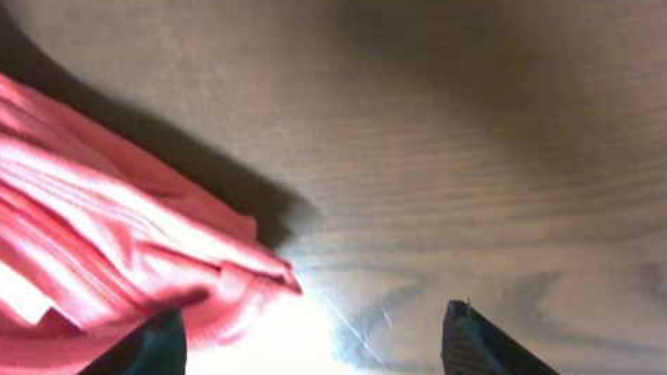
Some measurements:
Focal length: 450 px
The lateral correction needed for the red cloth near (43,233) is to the left.
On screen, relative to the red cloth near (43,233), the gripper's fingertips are lower.
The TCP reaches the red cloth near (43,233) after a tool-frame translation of 11.0 cm left, 2.7 cm down and 8.5 cm forward.
